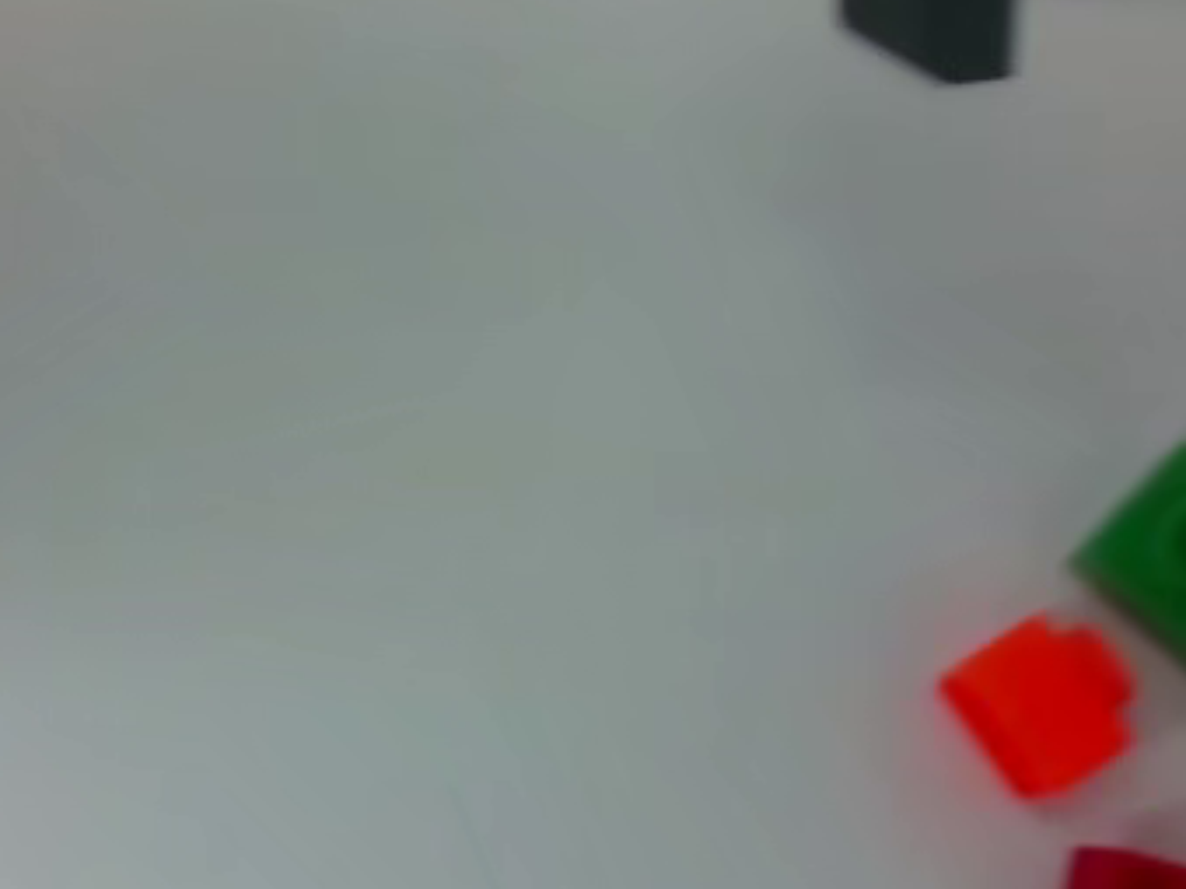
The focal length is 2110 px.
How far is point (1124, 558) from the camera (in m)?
0.211
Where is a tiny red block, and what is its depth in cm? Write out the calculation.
Pixel: (1040, 694)
Edge pixels: (1001, 637), (1099, 769)
Size in the image = √((1099 - 1001)² + (769 - 637)²) = 164 px
Physical size ≈ 1.6 cm
Distance = focal length · physical size / size in the image = 2110 · 1.6 / 164 = 20.6 cm
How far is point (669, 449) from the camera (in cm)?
22.6
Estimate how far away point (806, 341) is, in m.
0.226
